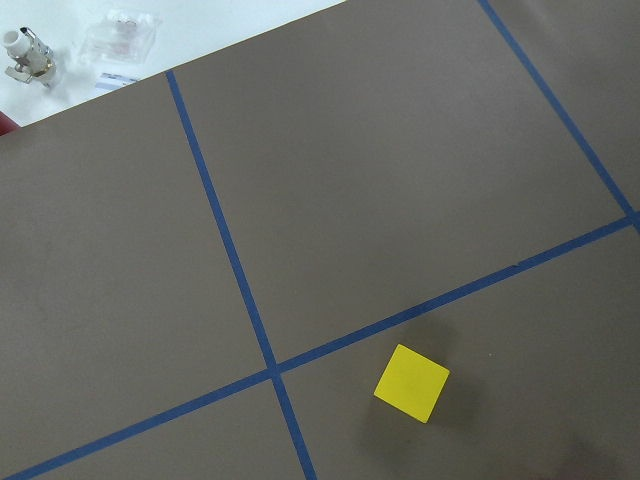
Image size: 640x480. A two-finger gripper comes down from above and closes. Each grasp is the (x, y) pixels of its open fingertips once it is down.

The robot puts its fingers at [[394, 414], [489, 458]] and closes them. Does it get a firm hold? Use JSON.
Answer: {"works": false, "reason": "finger_hits_object"}

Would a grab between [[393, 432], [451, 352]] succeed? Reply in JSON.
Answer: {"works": true}

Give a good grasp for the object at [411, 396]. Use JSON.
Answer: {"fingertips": [[374, 364], [444, 402]]}

